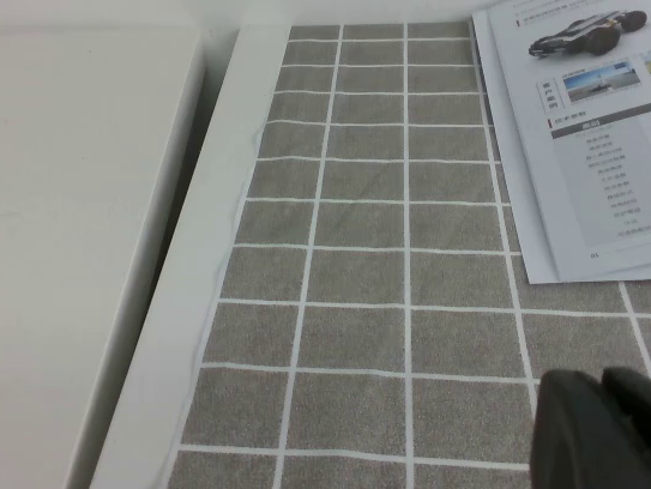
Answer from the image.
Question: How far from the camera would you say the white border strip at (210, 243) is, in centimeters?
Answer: 38.8 centimeters

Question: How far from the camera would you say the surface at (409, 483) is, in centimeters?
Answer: 27.6 centimeters

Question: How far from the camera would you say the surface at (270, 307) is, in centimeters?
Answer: 34.9 centimeters

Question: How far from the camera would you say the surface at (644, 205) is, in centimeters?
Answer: 37.2 centimeters

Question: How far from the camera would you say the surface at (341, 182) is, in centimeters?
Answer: 42.4 centimeters

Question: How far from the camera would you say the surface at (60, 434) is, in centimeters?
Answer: 30.1 centimeters

